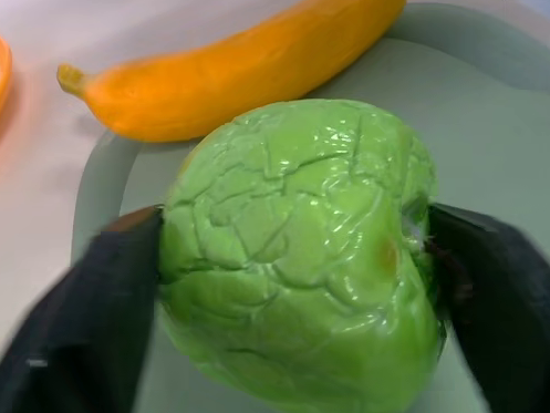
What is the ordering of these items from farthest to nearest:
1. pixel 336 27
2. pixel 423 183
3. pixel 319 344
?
pixel 336 27
pixel 423 183
pixel 319 344

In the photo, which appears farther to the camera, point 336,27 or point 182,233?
point 336,27

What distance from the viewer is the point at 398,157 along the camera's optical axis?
0.09 metres

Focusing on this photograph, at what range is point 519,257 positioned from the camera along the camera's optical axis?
0.07m

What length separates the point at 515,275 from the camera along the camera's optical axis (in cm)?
6.9

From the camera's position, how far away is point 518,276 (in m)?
0.07

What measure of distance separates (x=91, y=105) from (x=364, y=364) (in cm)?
15.4

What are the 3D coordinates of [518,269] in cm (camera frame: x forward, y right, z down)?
(6.9, 3.8, 1.0)

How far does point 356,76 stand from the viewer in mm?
189

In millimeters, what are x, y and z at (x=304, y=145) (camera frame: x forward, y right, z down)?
(89, 6, -12)

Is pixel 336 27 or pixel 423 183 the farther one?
pixel 336 27

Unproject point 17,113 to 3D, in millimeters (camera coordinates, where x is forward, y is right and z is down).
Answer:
(246, -150, -54)

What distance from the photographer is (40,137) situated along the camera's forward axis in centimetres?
22.5

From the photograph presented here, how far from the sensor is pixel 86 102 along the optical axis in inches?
7.07

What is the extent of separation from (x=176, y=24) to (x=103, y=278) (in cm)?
23.0

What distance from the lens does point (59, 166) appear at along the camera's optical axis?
0.679ft

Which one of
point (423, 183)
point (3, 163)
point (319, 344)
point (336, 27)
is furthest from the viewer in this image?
point (3, 163)

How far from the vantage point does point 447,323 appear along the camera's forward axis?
0.09 metres

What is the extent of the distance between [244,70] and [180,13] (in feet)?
0.44

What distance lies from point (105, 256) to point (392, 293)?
51 mm

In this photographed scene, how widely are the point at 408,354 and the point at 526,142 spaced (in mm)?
107

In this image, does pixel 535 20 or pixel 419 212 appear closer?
pixel 419 212
